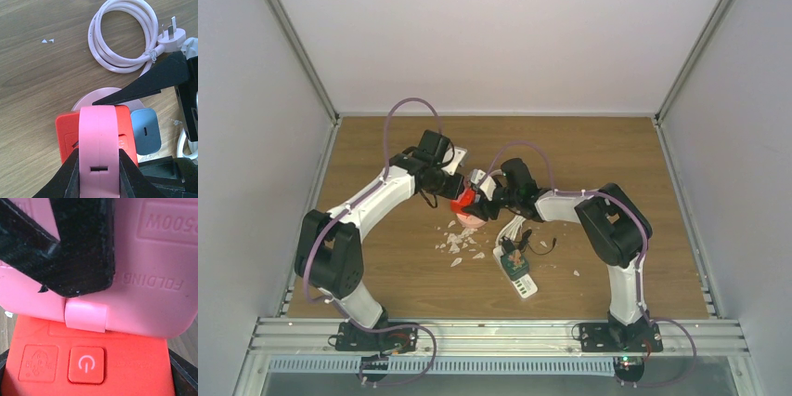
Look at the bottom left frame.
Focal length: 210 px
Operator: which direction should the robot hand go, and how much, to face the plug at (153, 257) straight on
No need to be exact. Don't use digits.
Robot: Right by two centimetres / up by six centimetres.
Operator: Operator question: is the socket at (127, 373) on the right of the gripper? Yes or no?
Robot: Yes.
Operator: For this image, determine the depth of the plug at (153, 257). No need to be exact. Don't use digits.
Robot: Five centimetres.
